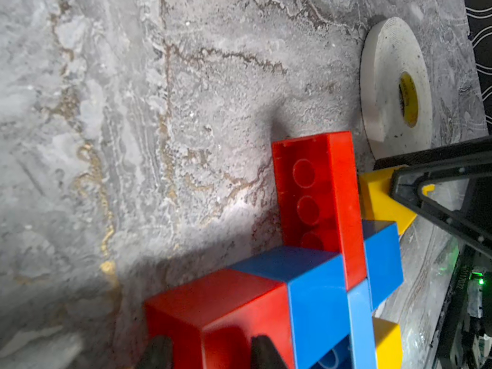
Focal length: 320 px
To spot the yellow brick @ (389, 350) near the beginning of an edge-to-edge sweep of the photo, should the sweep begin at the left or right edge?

Right

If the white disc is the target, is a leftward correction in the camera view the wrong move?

Yes

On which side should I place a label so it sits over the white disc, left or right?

Right

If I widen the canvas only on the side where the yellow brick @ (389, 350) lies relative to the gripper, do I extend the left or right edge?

Right

